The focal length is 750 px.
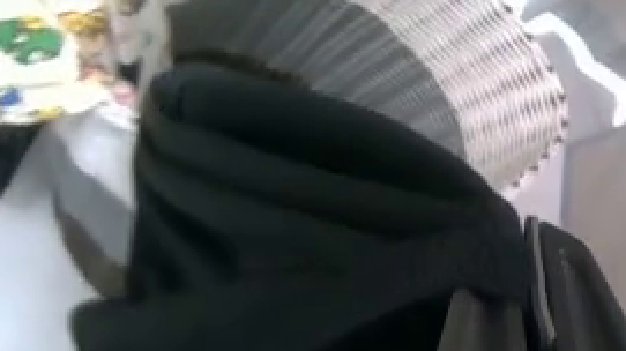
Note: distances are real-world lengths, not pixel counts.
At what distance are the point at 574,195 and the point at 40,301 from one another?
1032 mm

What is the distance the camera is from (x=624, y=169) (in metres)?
1.428

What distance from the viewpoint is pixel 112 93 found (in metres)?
0.557

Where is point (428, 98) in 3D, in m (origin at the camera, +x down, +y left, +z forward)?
(-0.097, -0.148, 0.948)

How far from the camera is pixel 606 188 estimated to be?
1437mm

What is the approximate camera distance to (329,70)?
3.209ft

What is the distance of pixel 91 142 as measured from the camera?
1.948 feet

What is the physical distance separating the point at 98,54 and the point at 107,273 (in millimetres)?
395

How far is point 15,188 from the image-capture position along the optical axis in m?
0.947

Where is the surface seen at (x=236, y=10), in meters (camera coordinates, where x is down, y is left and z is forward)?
(-0.172, 0.074, 0.846)

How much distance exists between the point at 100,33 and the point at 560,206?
1.154 m

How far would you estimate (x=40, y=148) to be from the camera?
971 mm

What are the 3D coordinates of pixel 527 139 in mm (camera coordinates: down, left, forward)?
(-42, -247, 839)

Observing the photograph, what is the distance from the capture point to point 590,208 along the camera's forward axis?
56.56 inches

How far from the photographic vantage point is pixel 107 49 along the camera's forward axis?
55.9 cm
